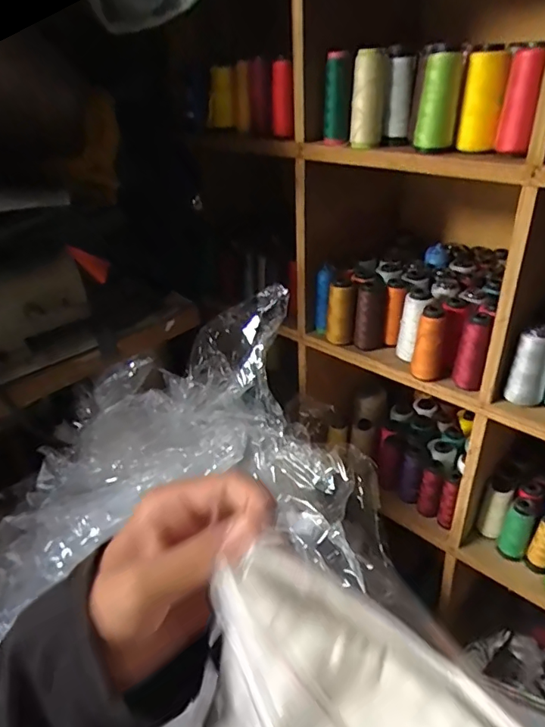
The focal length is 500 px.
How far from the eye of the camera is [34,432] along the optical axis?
1.14 meters

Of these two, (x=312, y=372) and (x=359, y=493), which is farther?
(x=312, y=372)

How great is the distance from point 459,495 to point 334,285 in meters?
0.41

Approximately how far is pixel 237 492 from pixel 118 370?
61.0 cm

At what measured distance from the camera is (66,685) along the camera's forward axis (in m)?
0.21

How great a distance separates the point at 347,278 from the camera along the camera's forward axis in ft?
2.77

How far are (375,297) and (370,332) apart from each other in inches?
2.48

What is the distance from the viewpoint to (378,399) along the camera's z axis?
1077 mm

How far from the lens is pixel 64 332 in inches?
31.30

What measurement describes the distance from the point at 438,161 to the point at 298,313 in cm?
35.7

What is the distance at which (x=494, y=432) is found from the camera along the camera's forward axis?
2.416 feet

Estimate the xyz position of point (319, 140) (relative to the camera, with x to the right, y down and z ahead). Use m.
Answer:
(0.069, -0.330, 0.737)

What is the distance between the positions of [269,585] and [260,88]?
2.581ft

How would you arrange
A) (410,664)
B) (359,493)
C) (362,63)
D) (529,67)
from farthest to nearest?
1. (359,493)
2. (362,63)
3. (529,67)
4. (410,664)

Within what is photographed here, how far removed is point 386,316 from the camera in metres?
0.82

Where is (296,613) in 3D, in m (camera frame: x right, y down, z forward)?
(0.009, 0.091, 0.182)

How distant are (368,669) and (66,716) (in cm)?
13.0

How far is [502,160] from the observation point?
58.6 centimetres

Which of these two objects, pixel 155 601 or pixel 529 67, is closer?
pixel 155 601

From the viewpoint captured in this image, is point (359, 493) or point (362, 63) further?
point (359, 493)

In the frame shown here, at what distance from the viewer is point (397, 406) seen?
1.06m

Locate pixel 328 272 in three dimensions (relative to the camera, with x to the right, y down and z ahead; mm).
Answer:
(96, -157, 857)

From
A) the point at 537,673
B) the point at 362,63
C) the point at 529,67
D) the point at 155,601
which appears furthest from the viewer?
the point at 537,673
